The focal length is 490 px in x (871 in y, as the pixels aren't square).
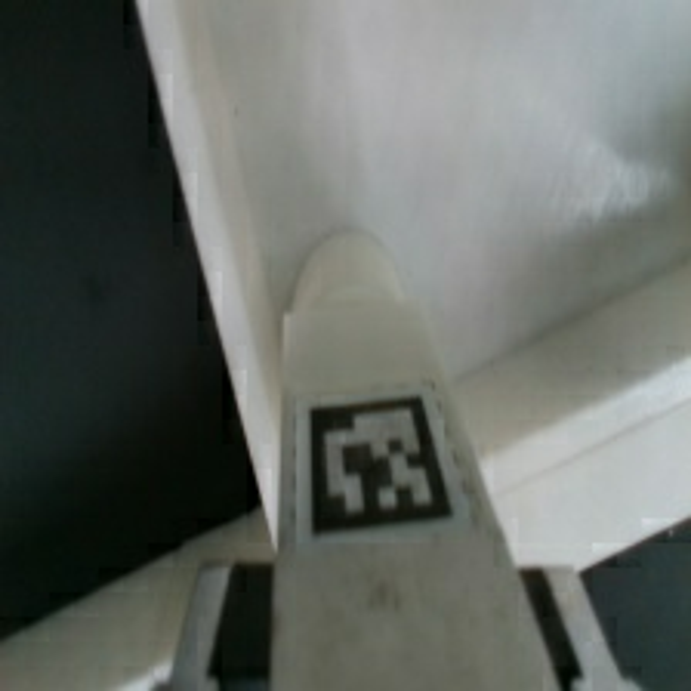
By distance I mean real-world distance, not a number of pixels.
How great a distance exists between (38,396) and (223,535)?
0.057m

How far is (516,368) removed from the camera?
0.135m

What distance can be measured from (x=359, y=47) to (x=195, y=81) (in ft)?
0.134

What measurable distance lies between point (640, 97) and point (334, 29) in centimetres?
8.0

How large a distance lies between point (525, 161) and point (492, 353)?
31 mm

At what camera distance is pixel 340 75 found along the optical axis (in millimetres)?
121

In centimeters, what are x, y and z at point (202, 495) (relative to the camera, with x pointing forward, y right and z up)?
(14.9, -4.5, -2.7)

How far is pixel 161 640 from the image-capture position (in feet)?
0.433

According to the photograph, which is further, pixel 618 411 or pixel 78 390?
pixel 78 390

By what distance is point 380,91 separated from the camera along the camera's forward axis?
0.123 m

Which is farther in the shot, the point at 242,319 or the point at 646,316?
the point at 646,316

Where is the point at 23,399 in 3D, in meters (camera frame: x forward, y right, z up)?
(0.139, -0.093, -0.010)

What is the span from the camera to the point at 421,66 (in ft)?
0.400

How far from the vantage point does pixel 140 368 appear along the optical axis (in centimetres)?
13.9

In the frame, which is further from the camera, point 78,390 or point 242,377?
point 78,390

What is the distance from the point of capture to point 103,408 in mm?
141

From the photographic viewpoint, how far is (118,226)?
0.424ft

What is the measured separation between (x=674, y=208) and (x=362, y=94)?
3.44 inches

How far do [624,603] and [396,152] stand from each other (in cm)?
12.1

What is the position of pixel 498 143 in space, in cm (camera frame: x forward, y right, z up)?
(12.7, 3.9, 2.9)

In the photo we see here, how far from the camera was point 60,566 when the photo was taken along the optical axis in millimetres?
152
